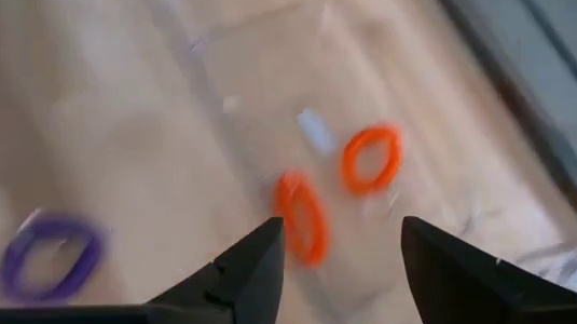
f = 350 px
1. how much left or right till im lined up with the purple keychain @ (52,257)
I need it in millimeters.
Left 168 mm
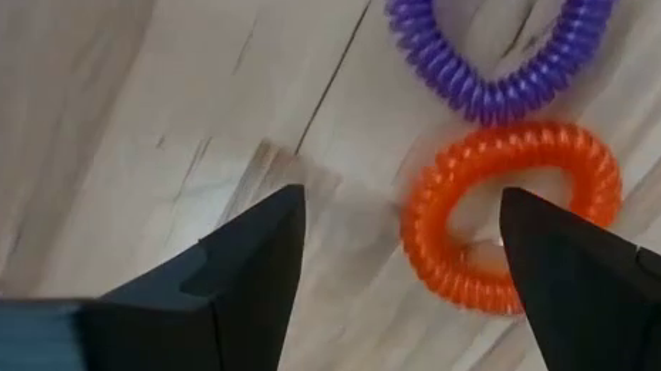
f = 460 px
2. how much left or right till im lined up with the orange keychain @ (441,192)
I need it in millimeters.
Right 6 mm
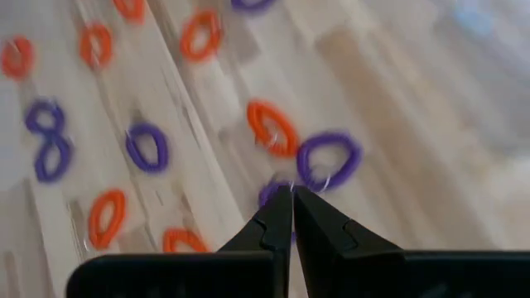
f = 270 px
3. how much left or right till im lined up with the purple coil @ (329,161)
I need it in millimeters.
Right 41 mm
